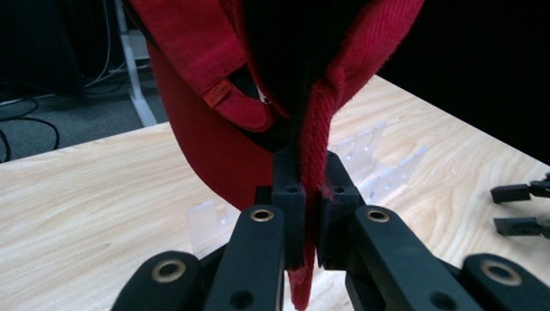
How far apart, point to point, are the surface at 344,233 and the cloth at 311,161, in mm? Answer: 23
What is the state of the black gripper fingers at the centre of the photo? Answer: The gripper fingers are closed on the red fabric.
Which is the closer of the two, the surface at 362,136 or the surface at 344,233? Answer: surface at 344,233
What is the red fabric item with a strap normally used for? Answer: Wearing on the head
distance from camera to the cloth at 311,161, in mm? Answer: 82
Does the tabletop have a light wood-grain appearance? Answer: Yes, it does
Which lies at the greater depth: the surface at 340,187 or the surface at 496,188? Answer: surface at 496,188
